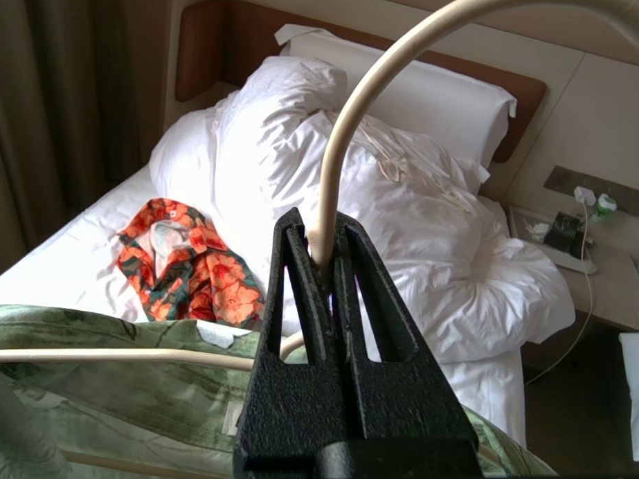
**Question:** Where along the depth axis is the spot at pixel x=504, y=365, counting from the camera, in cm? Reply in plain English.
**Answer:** It's 107.6 cm away.

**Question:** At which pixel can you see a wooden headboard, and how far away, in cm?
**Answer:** x=202, y=46, 146.0 cm

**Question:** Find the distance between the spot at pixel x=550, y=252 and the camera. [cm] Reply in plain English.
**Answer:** Its depth is about 158.8 cm.

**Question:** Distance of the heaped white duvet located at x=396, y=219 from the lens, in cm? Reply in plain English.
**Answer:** 95.9 cm from the camera.

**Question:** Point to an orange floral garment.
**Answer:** x=188, y=268

